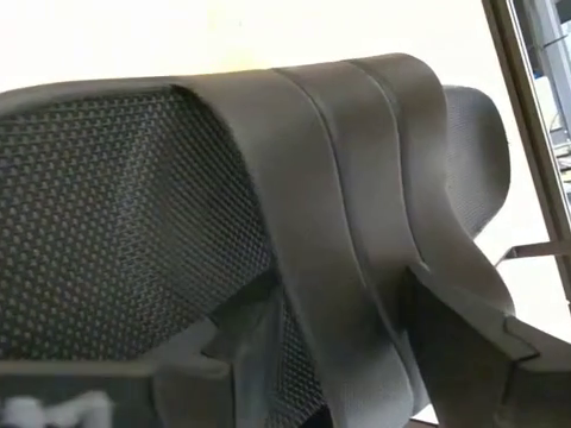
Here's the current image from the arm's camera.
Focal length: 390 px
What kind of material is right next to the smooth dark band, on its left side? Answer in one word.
Mesh
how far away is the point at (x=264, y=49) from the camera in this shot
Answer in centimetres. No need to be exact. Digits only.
16
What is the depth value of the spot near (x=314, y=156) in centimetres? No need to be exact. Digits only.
9
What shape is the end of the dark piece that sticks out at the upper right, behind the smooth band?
The end of that piece is rounded.
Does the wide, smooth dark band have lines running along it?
Yes, the smooth dark band has lines running along its length.
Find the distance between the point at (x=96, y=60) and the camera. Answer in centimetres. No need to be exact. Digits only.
11
